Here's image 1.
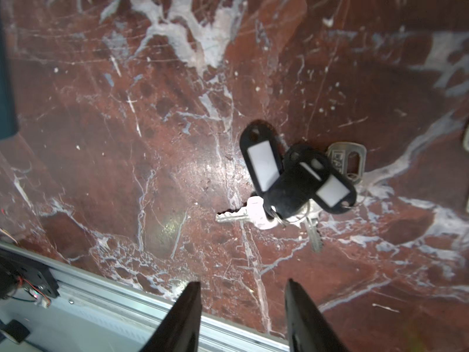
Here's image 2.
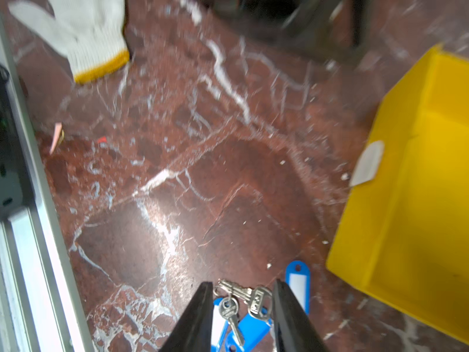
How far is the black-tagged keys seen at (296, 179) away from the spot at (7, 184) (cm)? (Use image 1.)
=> 34.5 centimeters
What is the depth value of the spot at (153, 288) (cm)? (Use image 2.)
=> 19.6 centimeters
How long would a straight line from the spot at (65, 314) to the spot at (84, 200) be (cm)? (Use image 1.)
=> 32.8 centimeters
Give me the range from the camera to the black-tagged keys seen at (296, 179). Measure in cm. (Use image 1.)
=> 12.1 centimeters
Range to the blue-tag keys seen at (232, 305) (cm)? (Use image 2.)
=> 18.6 centimeters
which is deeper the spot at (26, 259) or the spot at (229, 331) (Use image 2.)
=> the spot at (26, 259)
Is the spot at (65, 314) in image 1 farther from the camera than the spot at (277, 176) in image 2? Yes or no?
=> yes
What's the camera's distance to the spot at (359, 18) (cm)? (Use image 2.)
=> 11.8 centimeters
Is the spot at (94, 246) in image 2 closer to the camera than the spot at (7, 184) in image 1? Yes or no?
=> yes
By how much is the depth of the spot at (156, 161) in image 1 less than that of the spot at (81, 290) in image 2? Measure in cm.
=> 4.1 centimeters
